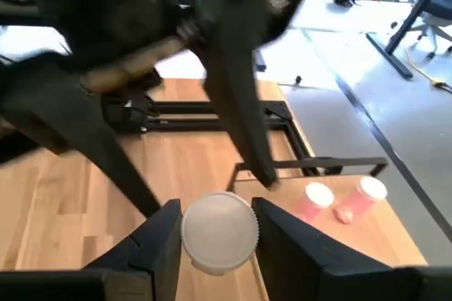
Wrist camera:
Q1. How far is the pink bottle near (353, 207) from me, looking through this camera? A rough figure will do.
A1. around 32 cm

